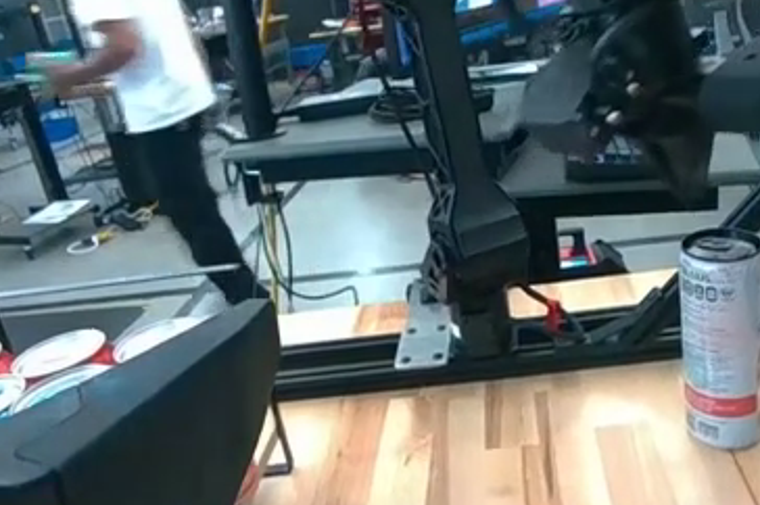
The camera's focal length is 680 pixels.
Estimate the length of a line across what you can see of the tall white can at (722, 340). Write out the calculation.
Actual span ≈ 16.0 cm
Edge pixels: (722, 230), (722, 447)
Span in the image = 447 - 230 = 217 px
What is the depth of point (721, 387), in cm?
47.9
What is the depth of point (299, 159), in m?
1.013
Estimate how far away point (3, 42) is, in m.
3.656
